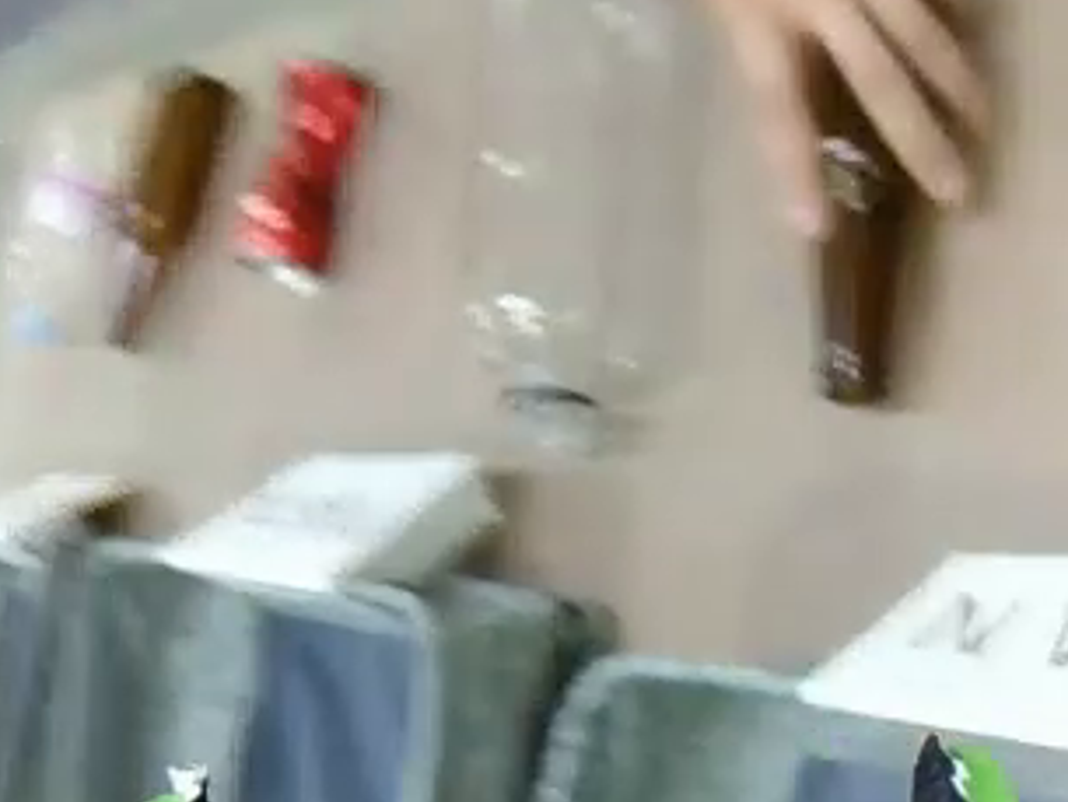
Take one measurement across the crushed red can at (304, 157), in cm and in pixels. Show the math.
True span ≈ 12.9 cm
Endpoints: (273, 277), (330, 64)
Apparent span = sqrt((330 - 273)^2 + (277 - 64)^2) = 220 px
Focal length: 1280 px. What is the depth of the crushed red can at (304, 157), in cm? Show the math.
Distance from the camera = focal length * true span / apparent span = 1280 * 12.9 / 220 = 75.1 cm
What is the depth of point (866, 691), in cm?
33.9
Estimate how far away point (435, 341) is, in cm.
64.2
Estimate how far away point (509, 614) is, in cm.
50.0
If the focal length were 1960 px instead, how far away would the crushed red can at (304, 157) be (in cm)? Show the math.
Distance from the camera = focal length * true span / apparent span = 1960 * 12.9 / 220 = 114.9 cm
